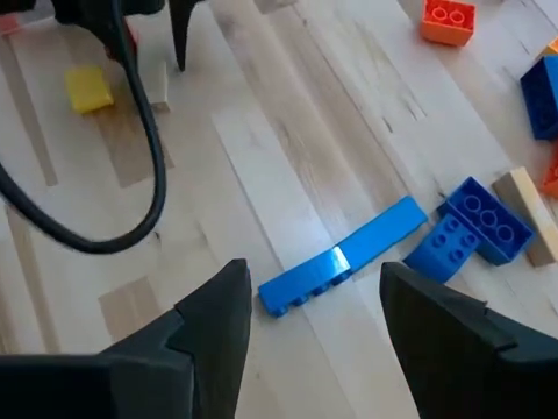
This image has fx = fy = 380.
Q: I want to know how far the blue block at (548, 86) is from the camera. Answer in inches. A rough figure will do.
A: ~13 in
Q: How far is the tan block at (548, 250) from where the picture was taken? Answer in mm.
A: ~280 mm
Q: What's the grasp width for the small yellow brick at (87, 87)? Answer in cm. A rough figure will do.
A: ~3 cm
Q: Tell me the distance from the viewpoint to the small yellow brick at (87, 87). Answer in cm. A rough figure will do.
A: ~31 cm
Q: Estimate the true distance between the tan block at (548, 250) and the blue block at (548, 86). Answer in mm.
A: ~144 mm
